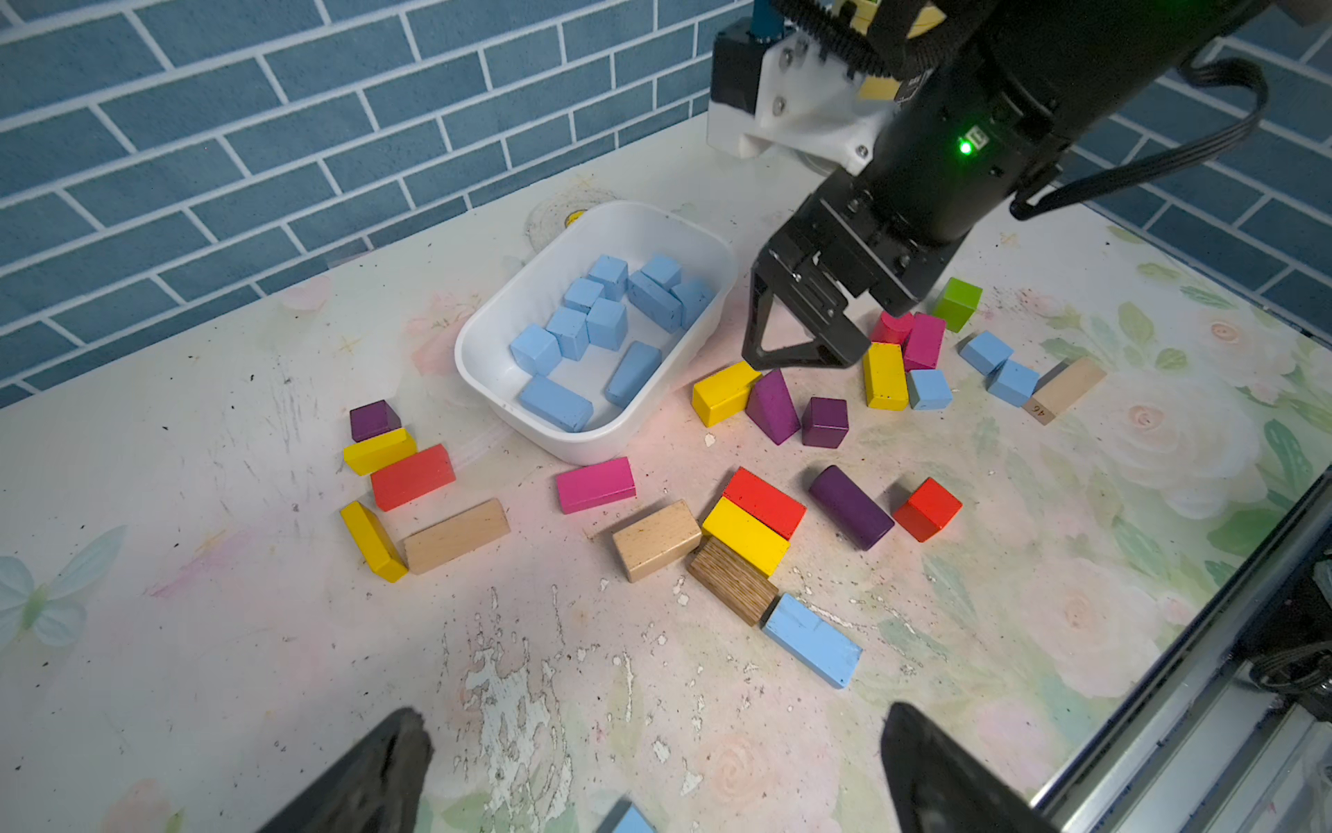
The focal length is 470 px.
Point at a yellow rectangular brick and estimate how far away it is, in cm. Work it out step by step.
Pixel: (377, 452)
Edges: (347, 464), (413, 439)
Size in pixels = sqrt((413 - 347)**2 + (464 - 439)**2) = 71 px
Physical size ~ 5.5 cm
Depth = focal length * physical size / size in pixels = 470 * 5.5 / 71 = 36.4 cm
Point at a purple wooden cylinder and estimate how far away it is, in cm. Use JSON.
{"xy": [839, 495], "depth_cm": 34.8}
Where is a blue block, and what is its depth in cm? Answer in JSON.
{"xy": [793, 626], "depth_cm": 31.5}
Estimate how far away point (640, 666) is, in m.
0.320
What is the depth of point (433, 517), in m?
0.374
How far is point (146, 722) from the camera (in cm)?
30.9
